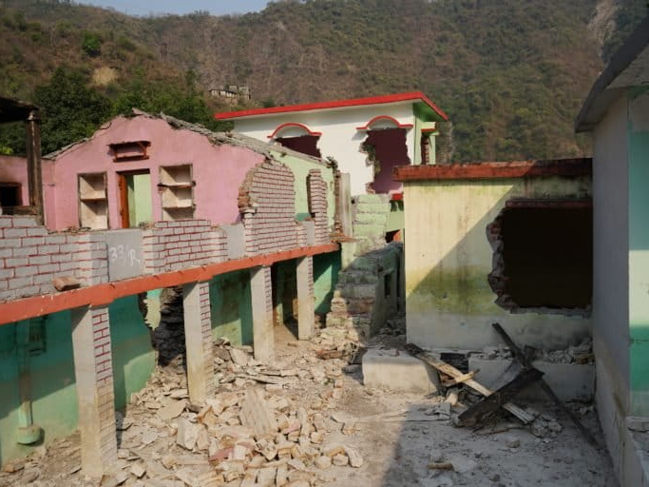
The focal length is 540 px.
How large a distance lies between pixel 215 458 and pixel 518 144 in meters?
41.9

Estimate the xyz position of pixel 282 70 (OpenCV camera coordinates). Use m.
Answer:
(-4.57, -18.88, 59.45)

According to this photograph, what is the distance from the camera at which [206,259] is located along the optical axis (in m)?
9.45

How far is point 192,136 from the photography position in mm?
12311

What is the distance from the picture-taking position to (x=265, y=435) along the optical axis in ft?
25.5

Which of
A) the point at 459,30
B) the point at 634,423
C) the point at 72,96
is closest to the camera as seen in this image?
the point at 634,423

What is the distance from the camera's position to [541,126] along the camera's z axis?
44047mm

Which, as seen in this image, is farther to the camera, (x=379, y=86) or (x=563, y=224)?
(x=379, y=86)

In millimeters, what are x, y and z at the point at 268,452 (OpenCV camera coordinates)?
(-747, 2783, 7250)

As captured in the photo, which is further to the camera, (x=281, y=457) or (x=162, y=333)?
(x=162, y=333)

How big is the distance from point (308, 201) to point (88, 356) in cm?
870

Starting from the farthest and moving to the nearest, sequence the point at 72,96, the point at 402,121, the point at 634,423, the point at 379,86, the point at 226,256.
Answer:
the point at 379,86 > the point at 72,96 > the point at 402,121 > the point at 226,256 > the point at 634,423

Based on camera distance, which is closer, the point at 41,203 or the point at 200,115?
the point at 41,203

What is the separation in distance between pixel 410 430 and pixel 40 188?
6.37 m

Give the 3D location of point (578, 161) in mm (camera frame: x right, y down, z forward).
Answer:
(4239, -1373, 9021)

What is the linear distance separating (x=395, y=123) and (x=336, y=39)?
45.6 meters

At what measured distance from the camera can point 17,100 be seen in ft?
22.8

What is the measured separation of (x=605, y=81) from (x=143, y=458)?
7053 mm

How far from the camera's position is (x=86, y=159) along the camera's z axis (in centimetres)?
1317

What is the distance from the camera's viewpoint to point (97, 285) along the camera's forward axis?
6.78m

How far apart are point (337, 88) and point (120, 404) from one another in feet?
168

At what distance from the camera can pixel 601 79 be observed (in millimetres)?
5675

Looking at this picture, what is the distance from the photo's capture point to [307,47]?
61.8 metres
